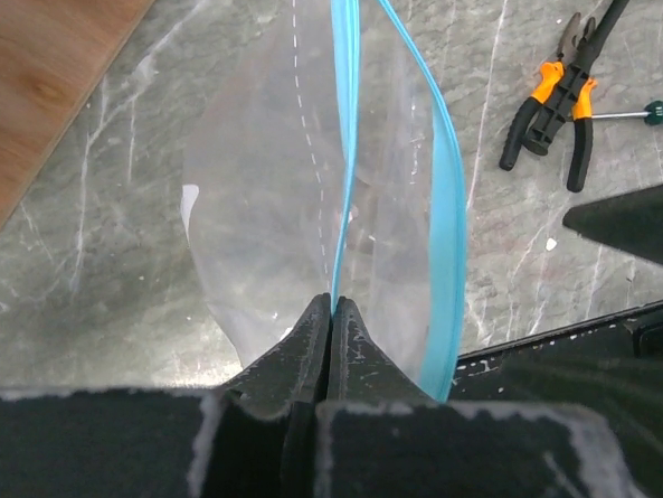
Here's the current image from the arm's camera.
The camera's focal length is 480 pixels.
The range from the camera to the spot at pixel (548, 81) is thirty-seven centimetres.
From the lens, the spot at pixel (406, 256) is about thirty-eight centimetres away.
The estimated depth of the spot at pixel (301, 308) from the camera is thirty-seven centimetres.
